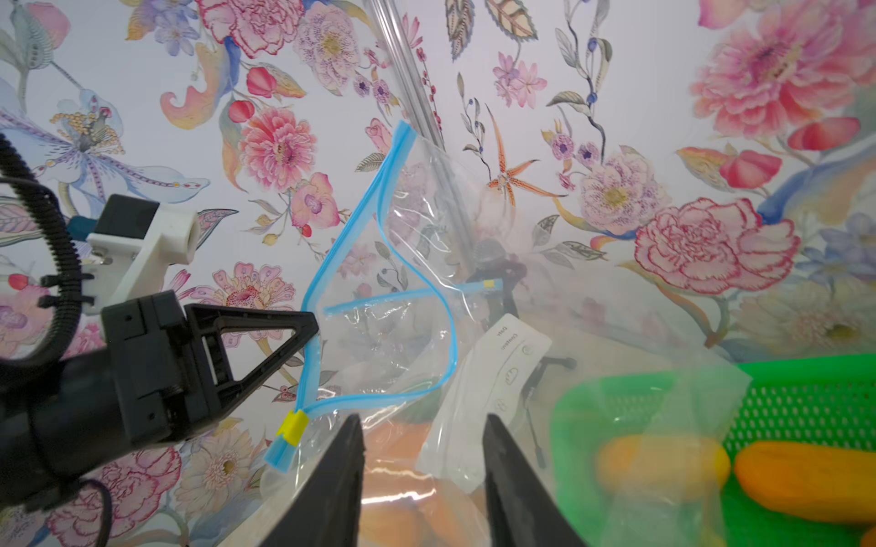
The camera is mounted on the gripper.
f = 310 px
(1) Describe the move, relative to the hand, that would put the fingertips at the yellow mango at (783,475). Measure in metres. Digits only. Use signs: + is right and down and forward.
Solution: 0.301, 0.181, 0.098
